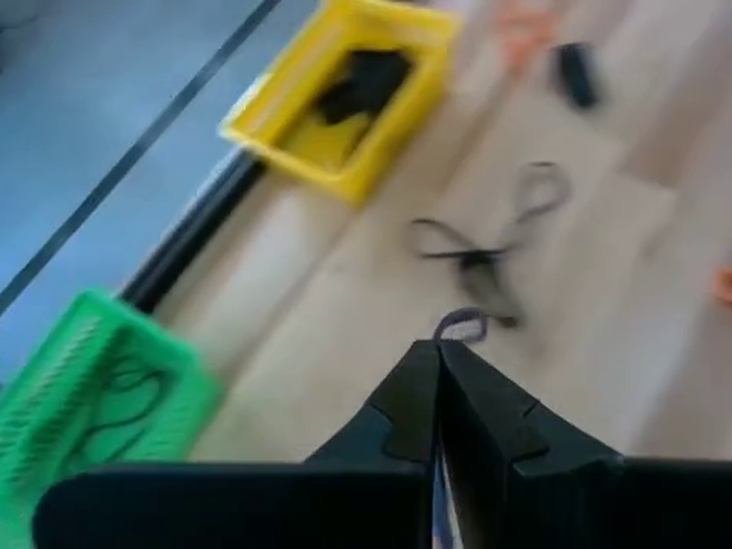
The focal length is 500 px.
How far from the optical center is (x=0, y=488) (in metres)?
0.328

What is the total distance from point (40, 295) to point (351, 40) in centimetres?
155.7

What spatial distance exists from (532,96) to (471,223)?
0.383 feet

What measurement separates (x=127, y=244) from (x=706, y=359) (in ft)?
5.246

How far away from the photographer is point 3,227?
1753 mm

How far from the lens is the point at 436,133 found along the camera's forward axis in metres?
0.376

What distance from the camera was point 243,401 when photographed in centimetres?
32.9

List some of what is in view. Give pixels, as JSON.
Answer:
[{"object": "thin dark rubber band", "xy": [458, 319]}]

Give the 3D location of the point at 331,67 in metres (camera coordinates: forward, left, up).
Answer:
(0.404, 0.027, 0.168)

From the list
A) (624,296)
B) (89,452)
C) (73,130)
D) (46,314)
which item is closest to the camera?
(624,296)

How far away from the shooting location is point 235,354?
1.132ft

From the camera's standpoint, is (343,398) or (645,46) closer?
(343,398)

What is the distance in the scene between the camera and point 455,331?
0.308 m

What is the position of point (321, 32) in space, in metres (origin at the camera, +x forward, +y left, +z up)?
(0.385, 0.034, 0.187)

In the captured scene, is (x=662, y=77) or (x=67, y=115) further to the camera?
(x=67, y=115)

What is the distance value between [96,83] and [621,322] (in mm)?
2200

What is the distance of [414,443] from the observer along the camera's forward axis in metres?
0.062

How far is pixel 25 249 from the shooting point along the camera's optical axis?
1.676 metres
